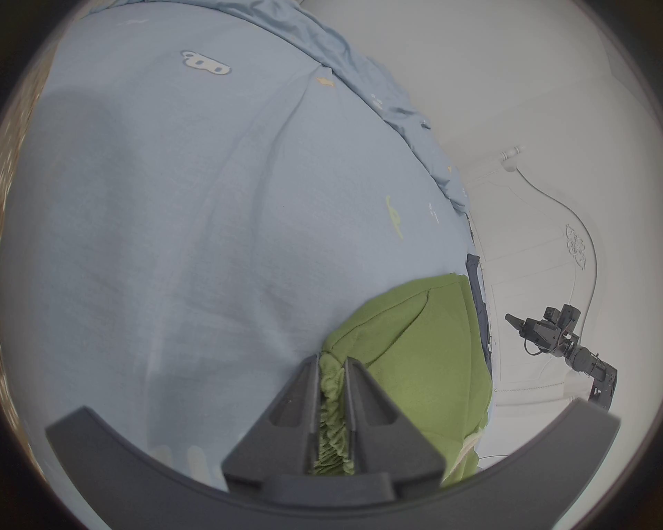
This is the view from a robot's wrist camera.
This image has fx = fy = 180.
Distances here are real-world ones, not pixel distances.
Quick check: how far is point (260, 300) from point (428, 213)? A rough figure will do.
About 32 cm.
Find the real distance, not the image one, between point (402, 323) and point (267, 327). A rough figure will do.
About 10 cm.
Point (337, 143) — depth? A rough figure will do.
About 15 cm.
